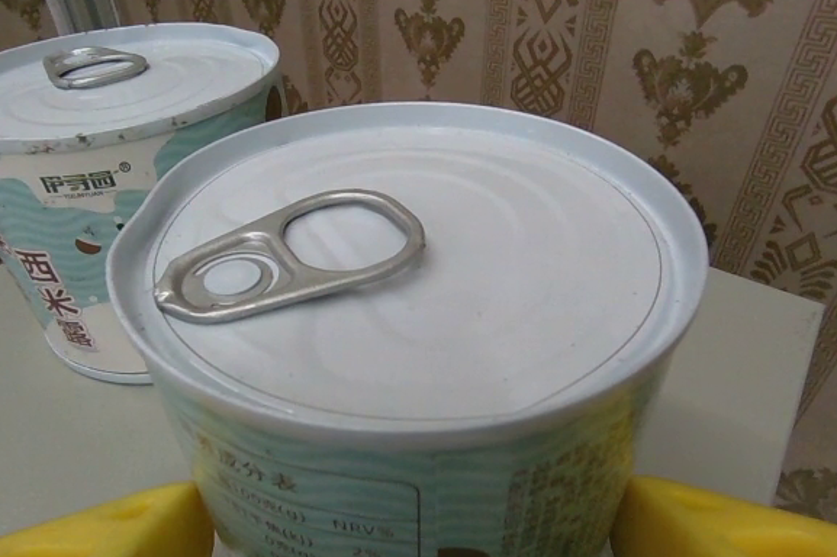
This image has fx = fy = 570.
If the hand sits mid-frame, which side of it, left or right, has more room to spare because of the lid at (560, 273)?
left
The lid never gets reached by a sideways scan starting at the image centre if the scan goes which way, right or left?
left
